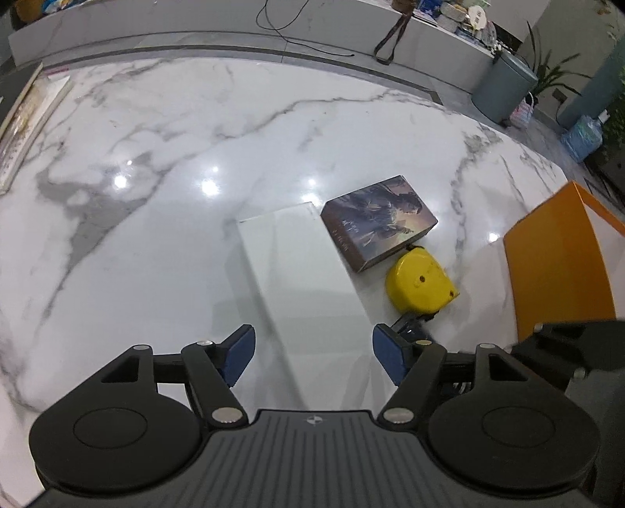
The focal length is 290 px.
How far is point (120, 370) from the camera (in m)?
0.07
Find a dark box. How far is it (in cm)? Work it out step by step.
Position in the image: (374, 221)
Edge pixels: (362, 188), (397, 251)
Span in the image = sqrt((397 - 362)^2 + (251 - 188)^2) = 72 px
Real span: about 5.9 cm
Distance = focal length * real span / span in the image = 290 * 5.9 / 72 = 23.8 cm
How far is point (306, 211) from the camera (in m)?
0.20
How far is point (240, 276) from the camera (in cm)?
20.7
